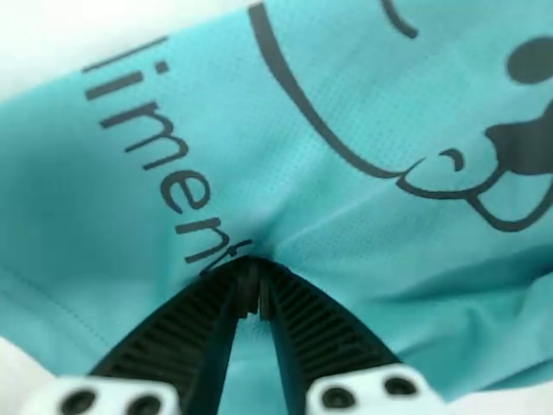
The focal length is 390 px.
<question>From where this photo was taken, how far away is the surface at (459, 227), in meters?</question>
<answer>0.117m</answer>
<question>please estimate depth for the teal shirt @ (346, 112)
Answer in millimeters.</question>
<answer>96mm</answer>
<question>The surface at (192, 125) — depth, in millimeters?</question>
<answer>95mm</answer>
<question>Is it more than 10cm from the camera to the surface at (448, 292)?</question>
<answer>yes</answer>
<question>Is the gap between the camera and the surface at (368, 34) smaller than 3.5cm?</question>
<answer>no</answer>
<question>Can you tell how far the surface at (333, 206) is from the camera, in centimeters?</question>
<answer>11.1cm</answer>
